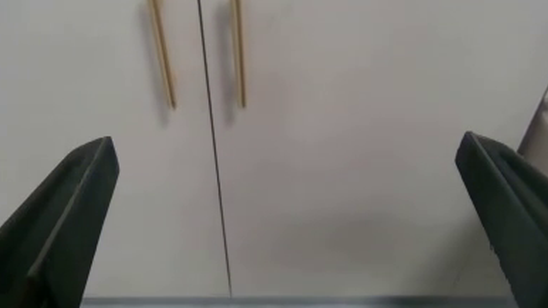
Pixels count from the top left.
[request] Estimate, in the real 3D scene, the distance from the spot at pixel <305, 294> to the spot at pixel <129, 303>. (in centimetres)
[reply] 36.2
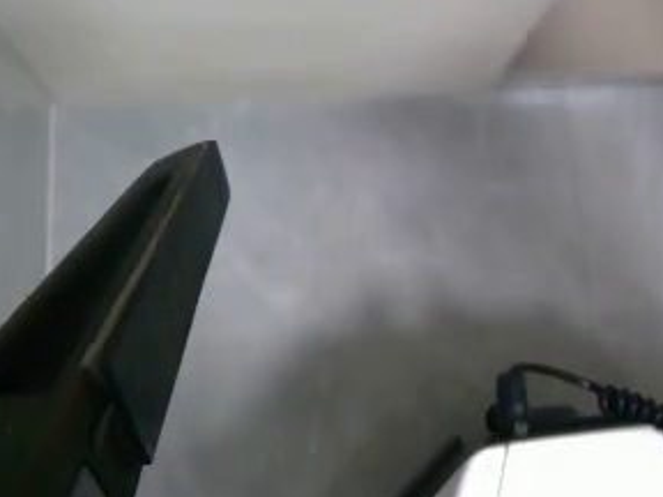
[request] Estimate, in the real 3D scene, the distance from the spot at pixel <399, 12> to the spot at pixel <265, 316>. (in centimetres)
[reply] 35.5
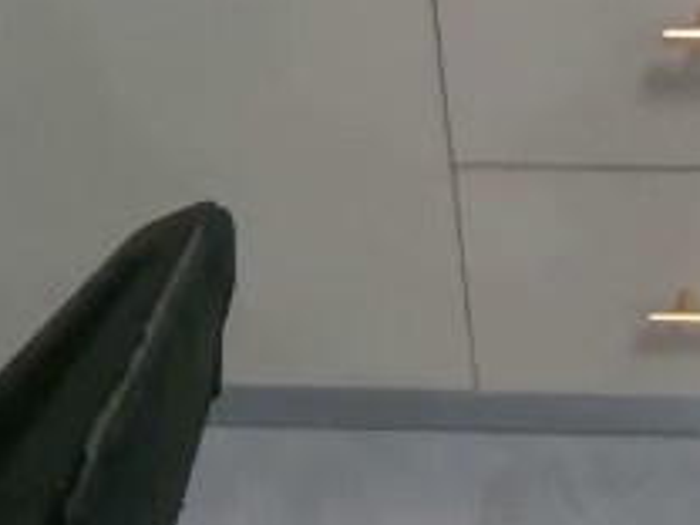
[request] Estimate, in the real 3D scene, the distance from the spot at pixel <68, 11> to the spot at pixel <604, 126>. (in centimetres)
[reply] 33.6
